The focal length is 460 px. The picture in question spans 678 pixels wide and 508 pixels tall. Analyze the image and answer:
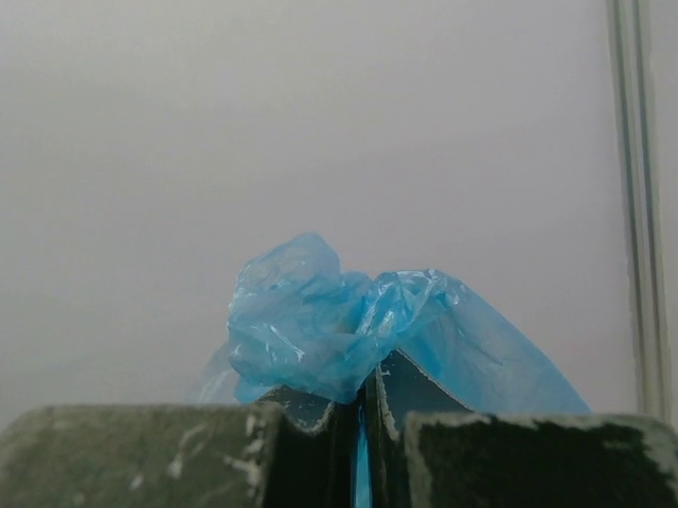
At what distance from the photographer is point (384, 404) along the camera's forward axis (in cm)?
7.7

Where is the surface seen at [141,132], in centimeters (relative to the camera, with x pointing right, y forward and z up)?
(-18.7, 45.0, 11.5)

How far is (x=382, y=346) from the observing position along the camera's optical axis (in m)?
0.107

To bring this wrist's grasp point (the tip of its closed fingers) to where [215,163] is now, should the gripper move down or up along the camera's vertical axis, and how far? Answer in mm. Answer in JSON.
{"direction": "up", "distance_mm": 112}

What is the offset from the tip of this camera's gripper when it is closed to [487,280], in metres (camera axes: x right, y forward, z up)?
(0.176, 0.405, -0.012)

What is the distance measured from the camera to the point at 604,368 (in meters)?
0.615

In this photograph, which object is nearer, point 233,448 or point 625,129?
point 233,448

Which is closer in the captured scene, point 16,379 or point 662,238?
point 16,379

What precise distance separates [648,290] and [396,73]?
44.4 cm

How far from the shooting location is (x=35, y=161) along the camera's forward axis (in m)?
0.438

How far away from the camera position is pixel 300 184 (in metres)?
0.488

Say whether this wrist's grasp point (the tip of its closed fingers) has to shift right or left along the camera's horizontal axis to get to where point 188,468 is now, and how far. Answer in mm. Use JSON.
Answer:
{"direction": "left", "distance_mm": 18}

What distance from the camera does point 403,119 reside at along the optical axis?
496 millimetres

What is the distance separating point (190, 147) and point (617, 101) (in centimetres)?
50.3

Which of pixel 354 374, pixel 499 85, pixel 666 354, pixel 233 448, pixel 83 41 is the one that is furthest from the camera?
pixel 666 354

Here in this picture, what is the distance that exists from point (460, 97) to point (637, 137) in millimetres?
245

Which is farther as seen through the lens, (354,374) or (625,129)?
(625,129)

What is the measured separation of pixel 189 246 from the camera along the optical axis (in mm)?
478

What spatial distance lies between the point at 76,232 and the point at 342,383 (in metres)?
0.446

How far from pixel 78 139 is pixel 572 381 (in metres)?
0.654

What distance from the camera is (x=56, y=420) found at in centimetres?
3.5

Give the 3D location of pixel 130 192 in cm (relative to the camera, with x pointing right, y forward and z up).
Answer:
(-20.0, 45.8, 6.0)

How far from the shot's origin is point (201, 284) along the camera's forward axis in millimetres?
488

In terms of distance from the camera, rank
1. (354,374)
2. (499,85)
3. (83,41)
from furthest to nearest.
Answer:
(499,85) → (83,41) → (354,374)

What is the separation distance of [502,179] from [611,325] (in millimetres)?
273

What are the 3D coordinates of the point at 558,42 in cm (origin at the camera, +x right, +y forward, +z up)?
(25.6, 51.3, 24.7)

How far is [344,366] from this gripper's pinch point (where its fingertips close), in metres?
0.051
